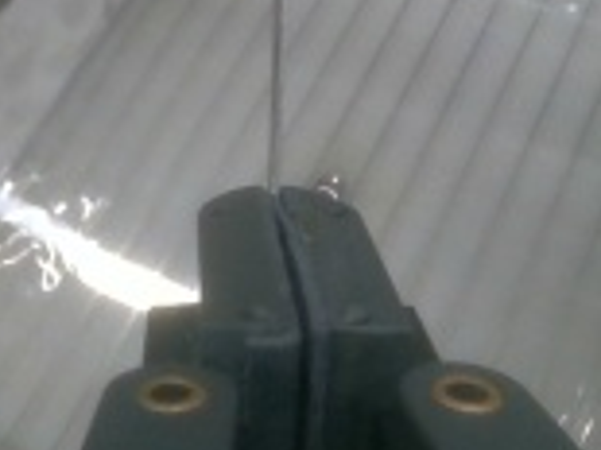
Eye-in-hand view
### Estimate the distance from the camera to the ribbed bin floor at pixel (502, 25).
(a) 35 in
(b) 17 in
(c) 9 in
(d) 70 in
c

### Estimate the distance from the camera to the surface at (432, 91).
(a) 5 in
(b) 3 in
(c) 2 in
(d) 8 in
d

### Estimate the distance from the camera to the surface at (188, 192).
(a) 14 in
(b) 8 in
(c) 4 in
b

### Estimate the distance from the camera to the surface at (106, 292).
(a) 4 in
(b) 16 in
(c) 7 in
c

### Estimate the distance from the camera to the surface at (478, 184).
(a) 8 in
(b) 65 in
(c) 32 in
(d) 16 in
a

